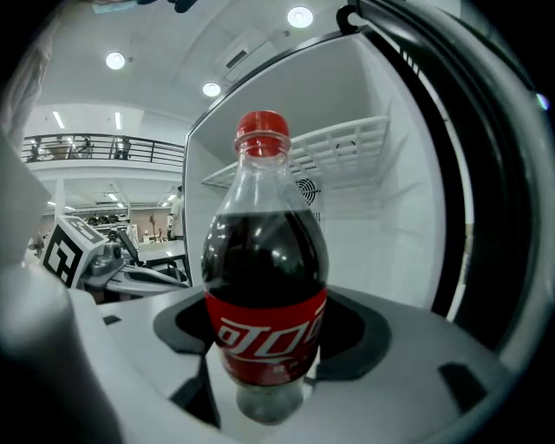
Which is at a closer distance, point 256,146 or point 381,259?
point 256,146

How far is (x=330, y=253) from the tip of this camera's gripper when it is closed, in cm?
23.6

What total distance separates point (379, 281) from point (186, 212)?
0.436 metres

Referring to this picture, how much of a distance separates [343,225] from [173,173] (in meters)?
4.513

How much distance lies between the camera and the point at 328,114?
182 millimetres

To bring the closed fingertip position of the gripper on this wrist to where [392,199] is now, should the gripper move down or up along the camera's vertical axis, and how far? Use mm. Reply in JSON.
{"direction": "up", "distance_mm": 83}

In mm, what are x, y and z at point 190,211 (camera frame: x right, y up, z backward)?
(-185, 25, -270)

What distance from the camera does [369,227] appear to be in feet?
0.775

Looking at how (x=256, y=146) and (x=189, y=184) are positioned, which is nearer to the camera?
(x=256, y=146)

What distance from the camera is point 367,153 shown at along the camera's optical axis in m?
0.164

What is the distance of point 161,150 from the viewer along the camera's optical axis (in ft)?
8.824

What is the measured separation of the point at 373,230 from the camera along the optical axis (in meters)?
0.232

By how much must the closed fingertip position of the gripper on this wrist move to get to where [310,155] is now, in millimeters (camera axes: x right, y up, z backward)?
(68, 157, -81)

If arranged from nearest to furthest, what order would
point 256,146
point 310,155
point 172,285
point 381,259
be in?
1. point 256,146
2. point 172,285
3. point 310,155
4. point 381,259

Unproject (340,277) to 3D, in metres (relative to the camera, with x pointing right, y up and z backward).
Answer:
(0.161, -0.131, -0.274)

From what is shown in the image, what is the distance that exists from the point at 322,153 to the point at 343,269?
249 mm

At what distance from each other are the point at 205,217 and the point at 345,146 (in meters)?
0.318

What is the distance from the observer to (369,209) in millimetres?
235

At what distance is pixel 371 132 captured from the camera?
11.3 centimetres

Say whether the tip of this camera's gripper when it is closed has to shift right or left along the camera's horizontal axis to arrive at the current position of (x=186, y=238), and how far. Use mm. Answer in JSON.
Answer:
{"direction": "left", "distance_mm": 188}

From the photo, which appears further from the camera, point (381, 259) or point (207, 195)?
point (207, 195)

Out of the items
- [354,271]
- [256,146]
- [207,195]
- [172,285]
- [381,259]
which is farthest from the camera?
[207,195]

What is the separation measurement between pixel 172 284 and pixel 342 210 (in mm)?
340

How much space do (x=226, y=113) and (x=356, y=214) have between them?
1.087 feet

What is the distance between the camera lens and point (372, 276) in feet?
0.747

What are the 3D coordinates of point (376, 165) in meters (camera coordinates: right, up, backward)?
(0.188, 0.102, -0.188)

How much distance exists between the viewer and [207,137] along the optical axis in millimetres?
257
